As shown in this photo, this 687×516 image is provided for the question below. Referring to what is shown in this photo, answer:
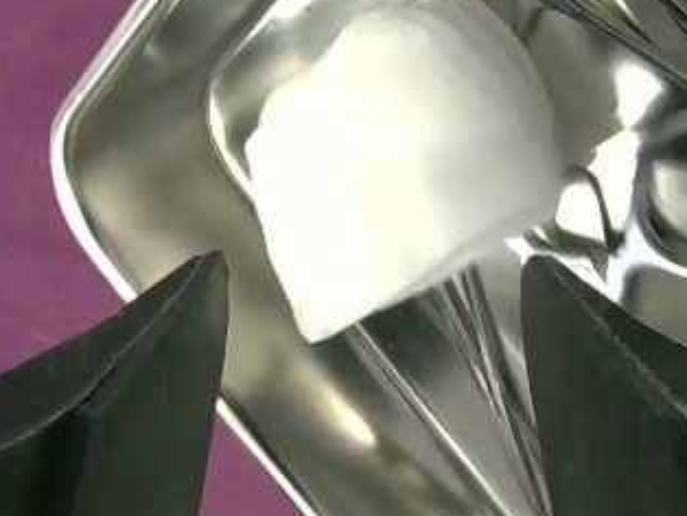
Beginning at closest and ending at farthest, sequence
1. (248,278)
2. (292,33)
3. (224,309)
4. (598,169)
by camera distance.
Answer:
1. (224,309)
2. (598,169)
3. (292,33)
4. (248,278)

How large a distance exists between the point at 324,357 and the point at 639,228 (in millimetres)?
95

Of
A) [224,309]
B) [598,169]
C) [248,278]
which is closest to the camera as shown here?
[224,309]

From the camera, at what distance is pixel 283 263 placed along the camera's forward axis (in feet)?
0.611

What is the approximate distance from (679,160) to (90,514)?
0.398 feet

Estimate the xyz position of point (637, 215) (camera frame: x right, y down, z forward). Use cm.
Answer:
(5.8, -0.8, 16.8)

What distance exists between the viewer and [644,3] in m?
0.146

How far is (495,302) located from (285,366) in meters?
0.057

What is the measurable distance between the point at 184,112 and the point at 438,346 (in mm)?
87

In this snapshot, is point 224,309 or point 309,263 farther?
point 309,263

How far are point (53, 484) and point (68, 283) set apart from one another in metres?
0.241

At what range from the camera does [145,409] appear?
10.1 cm

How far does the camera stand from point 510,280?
0.646 ft

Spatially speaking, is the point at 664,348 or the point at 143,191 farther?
the point at 143,191

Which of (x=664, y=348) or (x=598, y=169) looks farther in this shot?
(x=598, y=169)

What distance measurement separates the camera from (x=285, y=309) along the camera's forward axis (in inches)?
9.11

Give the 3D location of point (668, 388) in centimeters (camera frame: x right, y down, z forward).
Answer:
(3.3, 1.3, 8.7)

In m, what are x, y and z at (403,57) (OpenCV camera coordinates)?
(0.011, -0.035, 0.149)

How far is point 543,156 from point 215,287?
6.4cm

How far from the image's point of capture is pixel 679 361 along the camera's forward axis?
96 mm

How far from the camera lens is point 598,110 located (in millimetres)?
161

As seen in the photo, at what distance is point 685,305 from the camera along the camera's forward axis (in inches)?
6.83

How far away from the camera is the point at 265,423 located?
212mm
